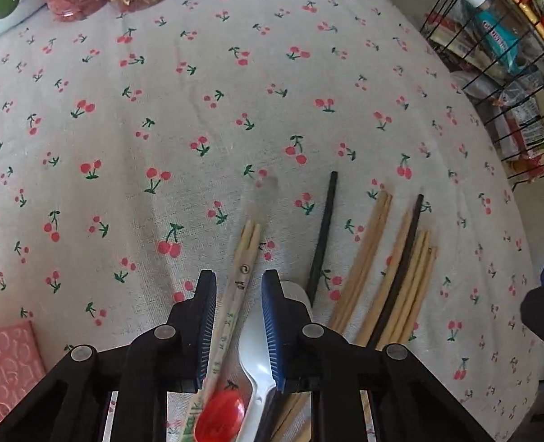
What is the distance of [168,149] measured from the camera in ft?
0.472

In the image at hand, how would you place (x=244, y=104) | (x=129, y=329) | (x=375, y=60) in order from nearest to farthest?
(x=129, y=329), (x=244, y=104), (x=375, y=60)

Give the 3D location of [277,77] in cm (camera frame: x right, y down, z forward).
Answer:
(0.5, -9.3, 16.4)

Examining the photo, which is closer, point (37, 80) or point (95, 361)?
point (95, 361)

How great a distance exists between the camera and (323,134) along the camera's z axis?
0.533 ft

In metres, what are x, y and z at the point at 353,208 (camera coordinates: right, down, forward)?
(0.048, -0.007, 0.157)

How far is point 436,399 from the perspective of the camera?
4.8 cm

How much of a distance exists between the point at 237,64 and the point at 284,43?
0.139 ft

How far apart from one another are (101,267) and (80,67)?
5.61 inches

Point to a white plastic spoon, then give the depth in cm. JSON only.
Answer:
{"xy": [258, 368], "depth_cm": 12.0}

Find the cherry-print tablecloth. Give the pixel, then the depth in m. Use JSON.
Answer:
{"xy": [157, 120], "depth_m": 0.145}

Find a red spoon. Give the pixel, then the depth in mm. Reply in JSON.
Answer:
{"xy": [219, 422], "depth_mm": 115}

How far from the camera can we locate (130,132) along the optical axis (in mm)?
141

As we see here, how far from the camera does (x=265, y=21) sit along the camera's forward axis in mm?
172

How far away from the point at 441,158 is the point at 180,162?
183mm

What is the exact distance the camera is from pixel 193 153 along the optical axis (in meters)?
0.146

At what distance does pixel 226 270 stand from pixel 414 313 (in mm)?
118

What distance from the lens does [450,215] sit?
17.0 centimetres

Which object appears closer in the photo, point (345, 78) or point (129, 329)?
point (129, 329)

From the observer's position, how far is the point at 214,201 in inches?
5.66
